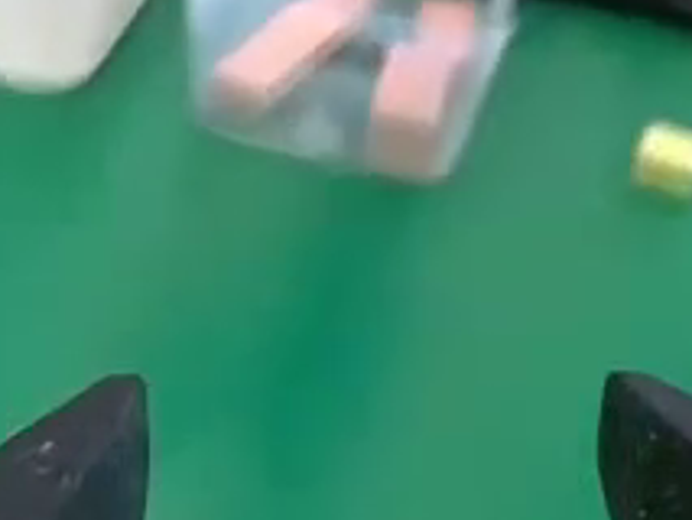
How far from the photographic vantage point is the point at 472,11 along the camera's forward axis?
0.579m

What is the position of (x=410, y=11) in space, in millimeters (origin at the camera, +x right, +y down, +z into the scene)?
(35, -137, 582)

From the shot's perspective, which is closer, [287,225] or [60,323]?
[60,323]

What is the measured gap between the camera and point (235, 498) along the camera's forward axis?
0.337 m

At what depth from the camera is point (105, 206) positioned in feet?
1.415

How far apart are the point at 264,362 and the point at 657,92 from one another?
297 millimetres

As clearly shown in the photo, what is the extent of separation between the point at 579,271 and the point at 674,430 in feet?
1.199

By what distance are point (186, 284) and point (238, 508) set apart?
0.337 feet

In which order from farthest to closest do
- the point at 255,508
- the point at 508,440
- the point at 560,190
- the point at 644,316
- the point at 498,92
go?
the point at 498,92 > the point at 560,190 > the point at 644,316 > the point at 508,440 > the point at 255,508

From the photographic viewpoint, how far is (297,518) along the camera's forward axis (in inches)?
13.18

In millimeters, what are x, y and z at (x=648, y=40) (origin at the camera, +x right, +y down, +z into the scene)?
(171, -125, 612)

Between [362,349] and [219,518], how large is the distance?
0.305ft

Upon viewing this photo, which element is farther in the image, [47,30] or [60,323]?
[47,30]

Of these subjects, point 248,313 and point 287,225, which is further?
point 287,225

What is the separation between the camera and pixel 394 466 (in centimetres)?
35.7

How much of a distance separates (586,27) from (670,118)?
9.0 centimetres

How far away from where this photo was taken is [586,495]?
1.185 feet

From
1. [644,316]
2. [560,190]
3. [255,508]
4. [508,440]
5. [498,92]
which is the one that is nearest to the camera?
[255,508]

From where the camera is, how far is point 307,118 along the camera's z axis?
1.512 ft

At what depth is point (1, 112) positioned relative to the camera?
1.532ft

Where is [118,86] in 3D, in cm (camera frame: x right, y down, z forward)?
(-10.9, -8.3, 49.7)

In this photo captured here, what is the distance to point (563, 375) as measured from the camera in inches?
15.82

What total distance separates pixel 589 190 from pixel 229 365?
204 mm
